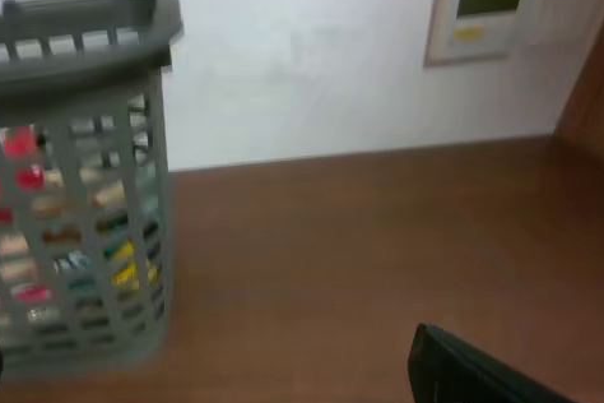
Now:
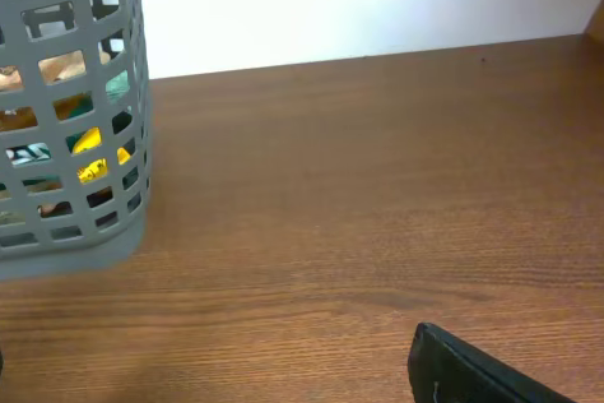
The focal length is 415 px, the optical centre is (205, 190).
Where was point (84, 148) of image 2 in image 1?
[120, 274]
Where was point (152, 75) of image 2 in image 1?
[171, 170]
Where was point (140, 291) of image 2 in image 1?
[161, 389]
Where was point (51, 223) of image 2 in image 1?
[90, 333]
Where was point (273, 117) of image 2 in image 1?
[277, 215]
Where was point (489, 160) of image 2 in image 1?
[469, 262]
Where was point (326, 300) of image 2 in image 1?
[324, 401]
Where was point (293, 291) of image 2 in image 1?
[295, 391]
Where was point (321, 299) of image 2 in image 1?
[320, 400]
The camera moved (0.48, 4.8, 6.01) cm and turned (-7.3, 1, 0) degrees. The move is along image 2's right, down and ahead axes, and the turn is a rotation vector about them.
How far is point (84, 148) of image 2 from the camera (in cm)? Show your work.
Match in image 1: (120, 274)
Lens distortion: small
With the camera's turn undone = (120, 274) rotated by (7.3, -1, 0) degrees = (114, 220)
Disparity in y = 220 - 148 = 72 px
Pixels from centre = 220 - 190 = 30 px
Depth = (focal length * move down - pixels from centre * move ahead) / disparity = (415 * 4.8 - 30 * 6.01) / 72 = (1992 - 180.3) / 72 = 1811.7 / 72 = 25.2 cm
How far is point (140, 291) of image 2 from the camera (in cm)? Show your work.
Match in image 1: (161, 389)
Lens distortion: small
With the camera's turn undone = (161, 389) rotated by (7.3, -1, 0) degrees = (156, 328)
Disparity in y = 328 - 291 = 37 px
Pixels from centre = 328 - 190 = 138 px
Depth = (focal length * move down - pixels from centre * move ahead) / disparity = (415 * 4.8 - 138 * 6.01) / 37 = (1992 - 829.38) / 37 = 1162.62 / 37 = 31.4 cm
